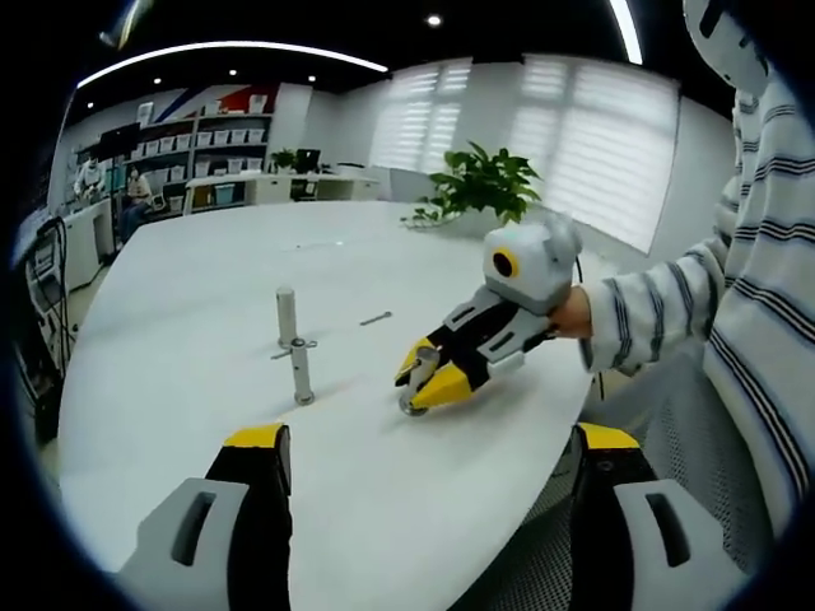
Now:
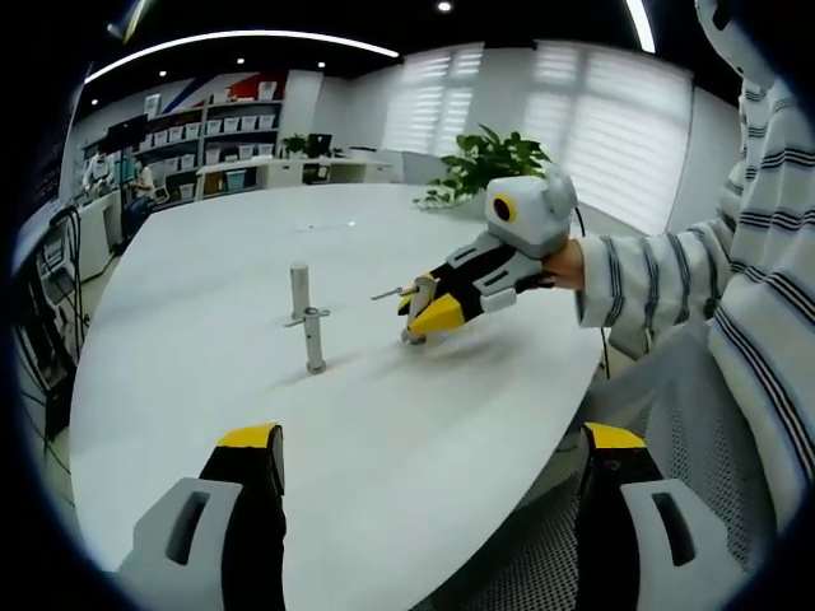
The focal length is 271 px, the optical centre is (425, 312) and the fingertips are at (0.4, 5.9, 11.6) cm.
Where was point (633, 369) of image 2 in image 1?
[628, 386]
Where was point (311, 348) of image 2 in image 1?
[299, 379]
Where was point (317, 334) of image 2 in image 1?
[305, 366]
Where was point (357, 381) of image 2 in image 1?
[349, 413]
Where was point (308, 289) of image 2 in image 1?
[294, 317]
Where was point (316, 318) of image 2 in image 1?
[303, 350]
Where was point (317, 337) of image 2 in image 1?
[305, 369]
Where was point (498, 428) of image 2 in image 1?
[497, 467]
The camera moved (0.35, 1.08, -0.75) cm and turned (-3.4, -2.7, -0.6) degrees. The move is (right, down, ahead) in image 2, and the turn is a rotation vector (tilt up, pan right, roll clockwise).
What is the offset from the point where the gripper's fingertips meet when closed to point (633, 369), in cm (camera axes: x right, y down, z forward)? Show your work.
Same point in image 1: (628, 386)
Lens distortion: large, but it mostly cancels out here
Corrected for the turn = (628, 386) rotated by (3.4, 2.7, 0.6) degrees = (645, 374)
Disparity in x = 645 − 633 = 12 px
Pixels from centre = 645 − 425 = 220 px
Depth = (focal length × move right − pixels from centre × move ahead) / disparity = (271 × 0.35 − 220 × (-0.75)) / 12 = (94.85 − (-165)) / 12 = 259.85 / 12 = 21.7 cm
Right of the camera ≈ 21.7 cm
Down from the camera ≈ 6.0 cm
From the fingertips = (right, down, depth) − fingertips = (21.7, 6.0, 21.7) − (0.4, 5.9, 11.6) = (21.3, 0.1, 10.1) cm
Would closing now pinch that exact spot? no
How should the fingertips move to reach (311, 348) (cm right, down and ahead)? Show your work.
Same point in image 1: (299, 379)
Lens distortion: too large to triangulate
Depth by eye ≈ 21.2 cm
Right of the camera ≈ -9.6 cm
Down from the camera ≈ 3.0 cm
From the fingertips = (right, down, depth) − fingertips = (-9.6, 3.0, 21.2) − (0.4, 5.9, 11.6) = (-10.0, -2.9, 9.6) cm
Would closing now pinch that exact spot? no
